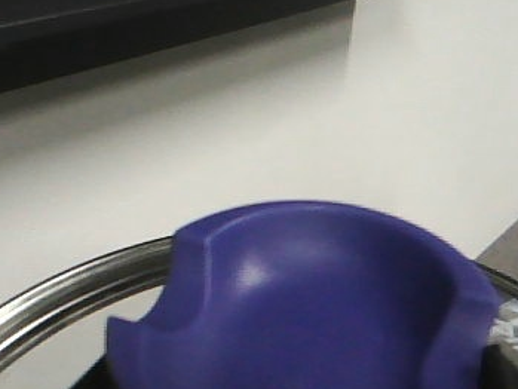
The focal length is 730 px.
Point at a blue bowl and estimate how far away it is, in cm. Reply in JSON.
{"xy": [300, 363], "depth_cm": 11.2}
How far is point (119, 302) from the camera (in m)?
0.18
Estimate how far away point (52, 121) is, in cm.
32.5
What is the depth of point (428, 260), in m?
0.12
